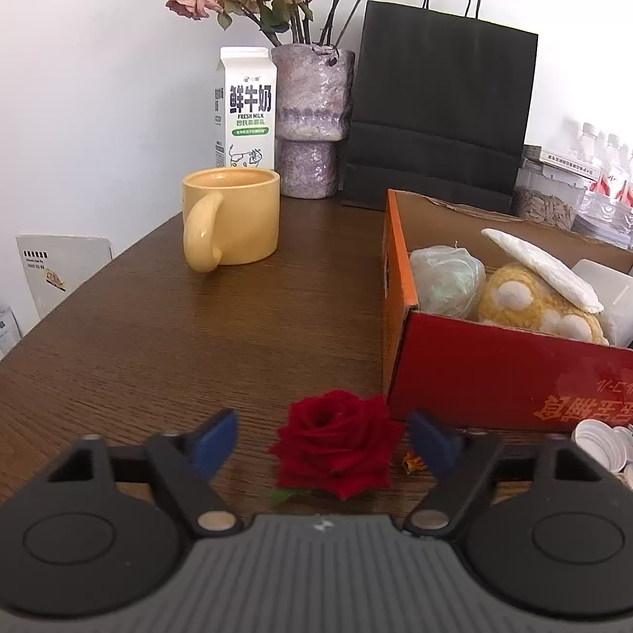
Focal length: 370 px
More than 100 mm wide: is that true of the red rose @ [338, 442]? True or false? false
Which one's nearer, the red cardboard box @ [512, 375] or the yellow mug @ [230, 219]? That's the red cardboard box.
